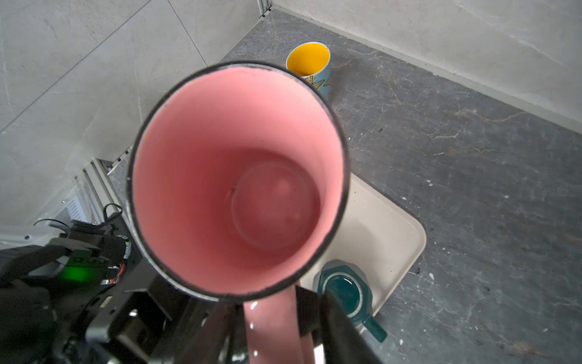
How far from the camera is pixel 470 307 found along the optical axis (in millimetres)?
301

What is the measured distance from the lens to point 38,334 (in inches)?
4.76

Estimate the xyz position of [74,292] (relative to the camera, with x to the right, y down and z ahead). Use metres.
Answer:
(-0.155, 0.078, 0.154)

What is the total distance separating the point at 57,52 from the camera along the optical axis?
0.444 meters

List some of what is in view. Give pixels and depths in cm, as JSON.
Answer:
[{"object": "teal mug", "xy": [344, 290], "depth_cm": 24.8}]

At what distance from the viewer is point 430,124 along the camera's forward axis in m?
0.406

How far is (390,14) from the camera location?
1.504 feet

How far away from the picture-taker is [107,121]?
577 mm

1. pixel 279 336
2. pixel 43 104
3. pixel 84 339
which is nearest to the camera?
pixel 279 336

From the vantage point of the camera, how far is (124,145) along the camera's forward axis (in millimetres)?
642

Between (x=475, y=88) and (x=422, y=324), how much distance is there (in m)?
0.433

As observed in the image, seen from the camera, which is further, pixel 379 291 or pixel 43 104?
pixel 43 104

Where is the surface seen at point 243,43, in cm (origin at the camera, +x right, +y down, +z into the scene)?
(-11.5, -40.4, 63.6)

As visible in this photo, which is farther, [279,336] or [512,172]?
[512,172]

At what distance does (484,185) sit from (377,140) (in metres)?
0.186

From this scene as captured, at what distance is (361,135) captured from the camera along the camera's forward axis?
17.08 inches

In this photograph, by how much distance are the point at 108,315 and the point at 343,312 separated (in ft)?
0.350

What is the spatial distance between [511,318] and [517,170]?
220 mm
